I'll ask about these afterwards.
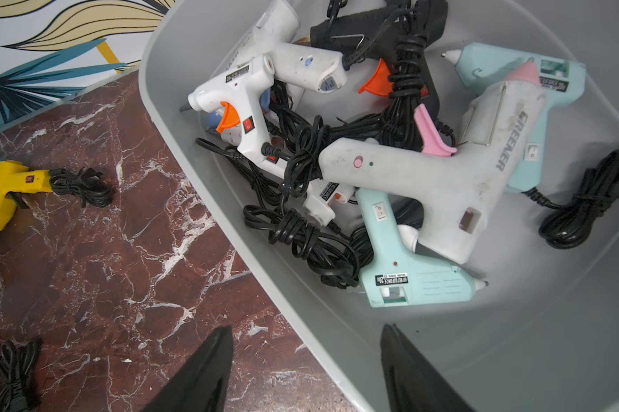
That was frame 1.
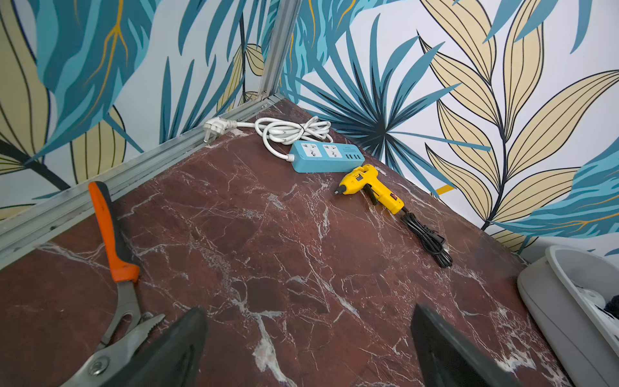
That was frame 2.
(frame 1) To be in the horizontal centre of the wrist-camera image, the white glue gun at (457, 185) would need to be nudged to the left.
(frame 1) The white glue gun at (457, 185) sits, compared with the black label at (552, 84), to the left in the photo.
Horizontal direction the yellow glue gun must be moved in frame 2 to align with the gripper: left.
